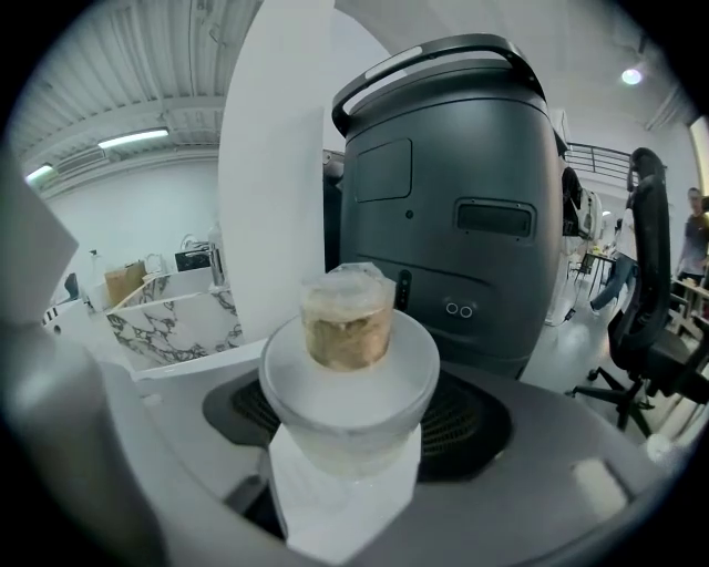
Which object lies further away from the lens, the large dark bin at 454,188 or the surface at 266,328?
The surface at 266,328 is more distant.
Find the real distance, not the image one, between the surface at 309,132 and the large dark bin at 454,188. No need to be exact.
About 0.37 meters apart.
I want to know how far the surface at 219,305 is from the camera. No need to be exact.
Approximately 0.44 meters.
Can you see whether the surface at 450,223 or the surface at 309,132 is farther from the camera?
It's the surface at 309,132.
Along the camera's viewing axis, how much farther is the surface at 214,306 than the surface at 374,198? No need to be exact.
0.07 meters, approximately.
Camera distance of the surface at 270,329? No need to be exact.
The depth is 0.41 meters.
